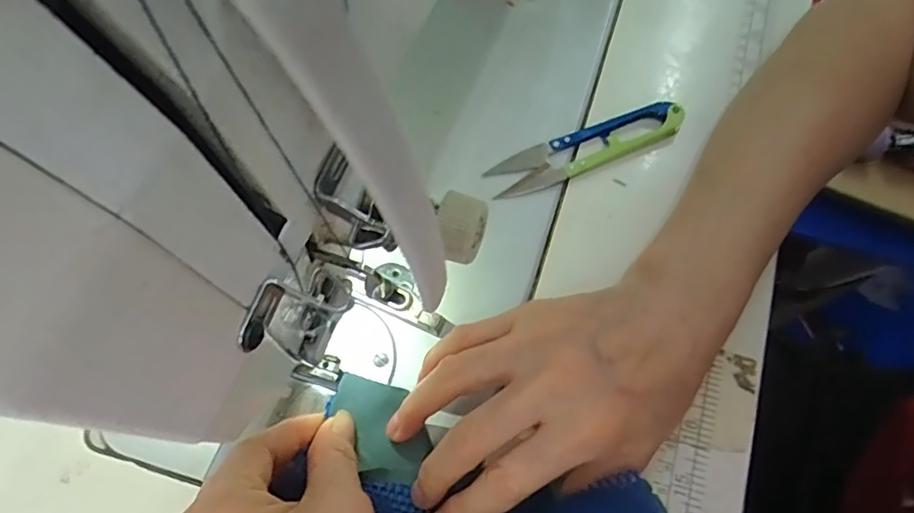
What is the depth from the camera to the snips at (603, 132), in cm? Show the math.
Edges: (482, 177), (676, 103)
Real size across the view ≈ 11.8 cm
Size in pixels = √((676 - 482)² + (177 - 103)²) = 208 px
Focal length ≈ 530 px
Depth = focal length · real size / size in pixels = 530 · 11.8 / 208 = 30.1 cm
